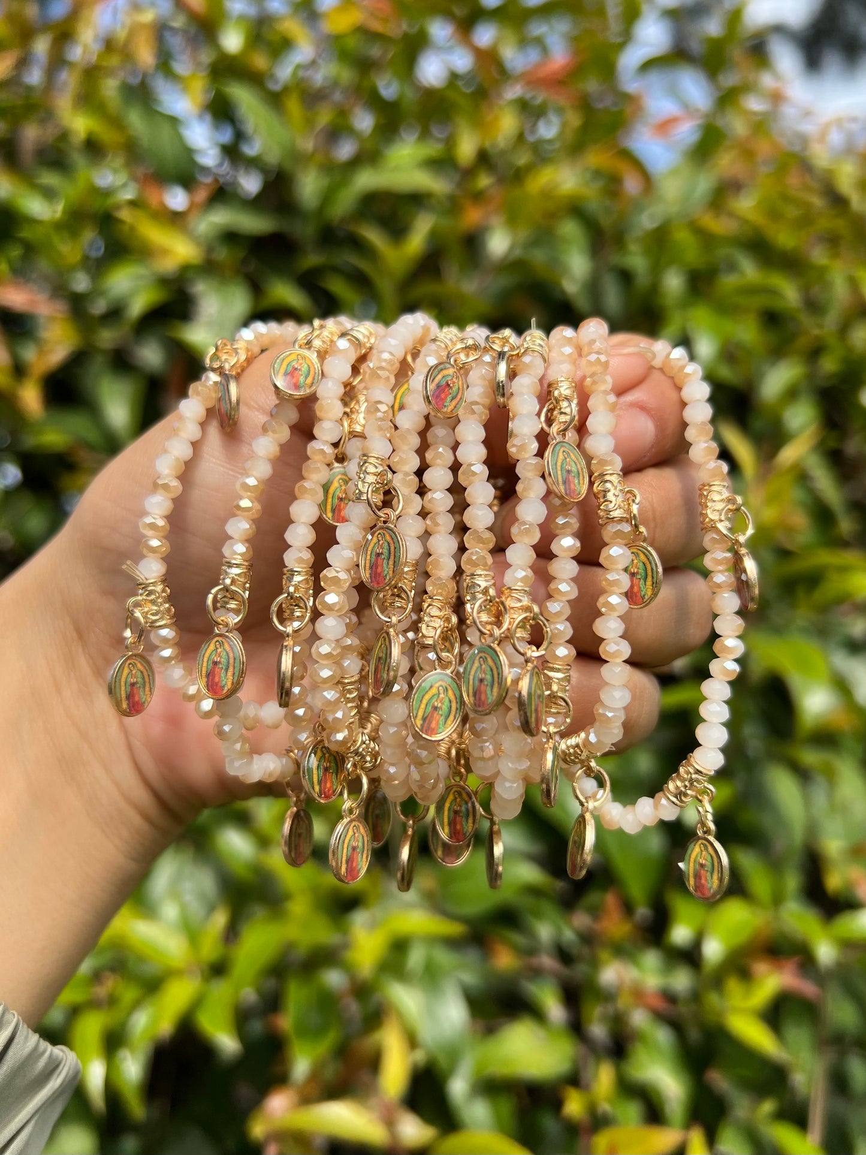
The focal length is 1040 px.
Input: what is distance of the gold charm dangling near (x=133, y=659) to the camera
Output: About 6.3 inches.
Input: I'm trying to tell which is farther from the camera, the oval gold charm near (x=745, y=578) or the spot at pixel (x=515, y=922).
Output: The spot at pixel (x=515, y=922).
Input: From the camera, how far is the spot at pixel (x=681, y=968)?
Output: About 9.1 inches.
